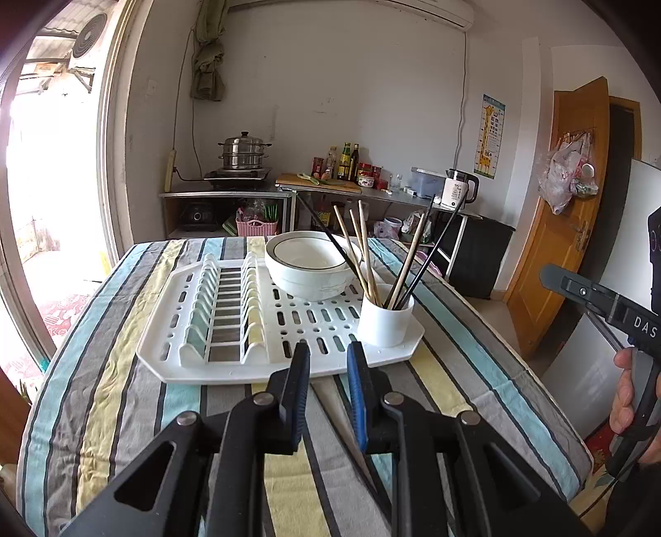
**Question:** Compare the surface at column 374, row 344 with the surface at column 351, row 84: which one is closer to the camera?
**Answer:** The surface at column 374, row 344, by the look of it.

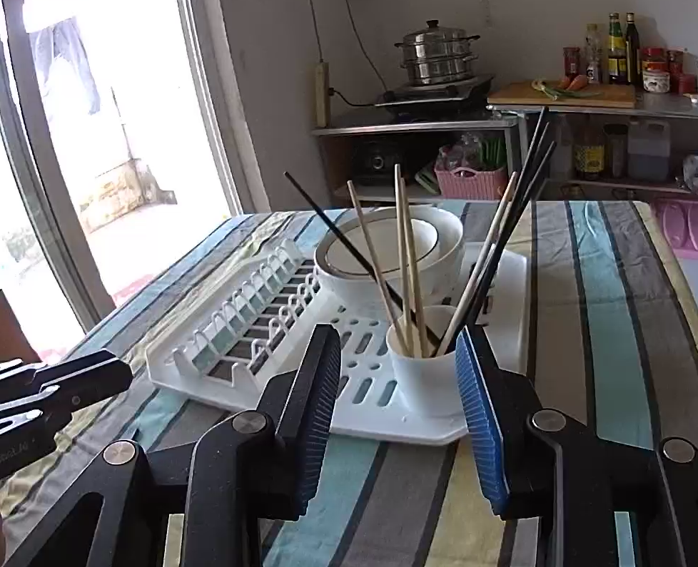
**Question:** Compare the surface at column 155, row 53 with the surface at column 80, row 70: which one is closer to the camera?
**Answer:** The surface at column 80, row 70, by the look of it.

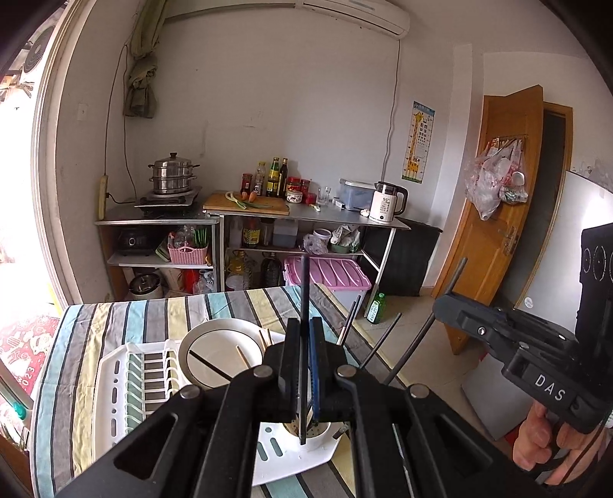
**Question:** Compare the surface at column 338, row 353 with the surface at column 218, row 158: which one is closer to the camera?
**Answer:** The surface at column 338, row 353, by the look of it.

